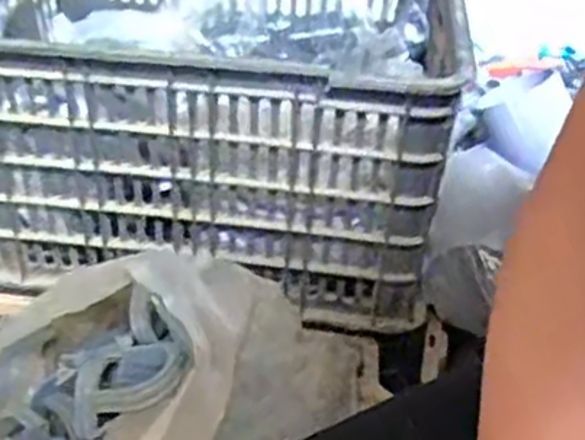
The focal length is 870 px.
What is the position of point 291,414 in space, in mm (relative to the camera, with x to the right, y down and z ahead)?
(-2, 159, 715)

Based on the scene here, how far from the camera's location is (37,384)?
2.565 ft

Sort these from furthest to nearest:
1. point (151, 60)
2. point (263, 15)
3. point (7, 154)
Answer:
point (263, 15) → point (7, 154) → point (151, 60)

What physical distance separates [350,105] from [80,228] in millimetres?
294

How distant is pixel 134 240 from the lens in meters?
0.812

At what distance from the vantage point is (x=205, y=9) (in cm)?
92.1

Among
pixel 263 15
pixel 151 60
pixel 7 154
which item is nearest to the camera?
pixel 151 60

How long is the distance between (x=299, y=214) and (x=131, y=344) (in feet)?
0.629

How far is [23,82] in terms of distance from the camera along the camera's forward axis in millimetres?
721

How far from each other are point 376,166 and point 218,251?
6.73 inches

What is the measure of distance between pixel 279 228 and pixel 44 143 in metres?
0.223

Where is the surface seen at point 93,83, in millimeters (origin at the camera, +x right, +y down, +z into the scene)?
(-163, -112, 705)

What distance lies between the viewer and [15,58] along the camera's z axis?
2.263ft

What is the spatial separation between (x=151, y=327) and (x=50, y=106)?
211 mm

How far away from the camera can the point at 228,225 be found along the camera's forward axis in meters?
0.792

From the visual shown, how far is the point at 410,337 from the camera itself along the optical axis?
857 mm

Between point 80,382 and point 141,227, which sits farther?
point 141,227

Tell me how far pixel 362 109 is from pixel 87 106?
0.230 meters

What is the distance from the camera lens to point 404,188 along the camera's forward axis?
746 millimetres

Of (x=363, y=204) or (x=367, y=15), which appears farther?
(x=367, y=15)

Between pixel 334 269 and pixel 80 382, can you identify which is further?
pixel 334 269

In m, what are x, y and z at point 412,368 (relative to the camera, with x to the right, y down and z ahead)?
(0.118, 0.146, 0.867)

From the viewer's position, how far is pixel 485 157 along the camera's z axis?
0.953m
